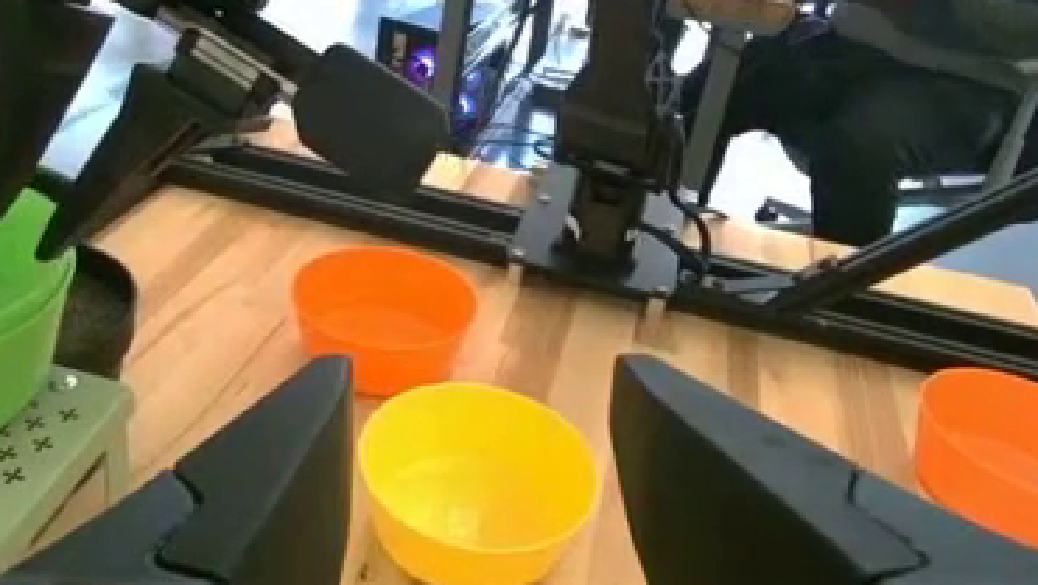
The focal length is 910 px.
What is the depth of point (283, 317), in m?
0.63
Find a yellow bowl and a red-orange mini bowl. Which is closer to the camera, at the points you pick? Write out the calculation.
Yellow bowl: at (477, 463), depth ~ 49.9 cm
Red-orange mini bowl: at (384, 300), depth ~ 62.3 cm
Compare the depths: 49.9 < 62.3
Closer: yellow bowl
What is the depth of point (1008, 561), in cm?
6.0
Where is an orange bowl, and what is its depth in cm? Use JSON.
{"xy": [1000, 482], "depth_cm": 48.8}
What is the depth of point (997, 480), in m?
0.49
